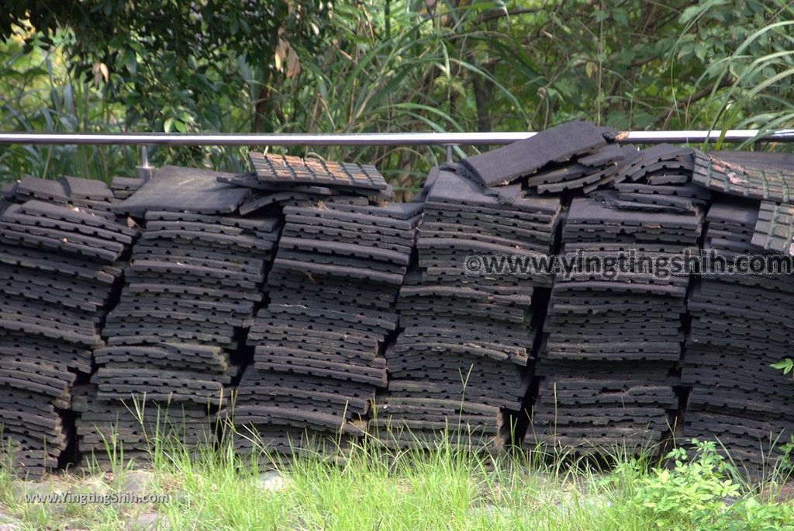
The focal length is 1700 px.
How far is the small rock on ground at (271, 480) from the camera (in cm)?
788.3
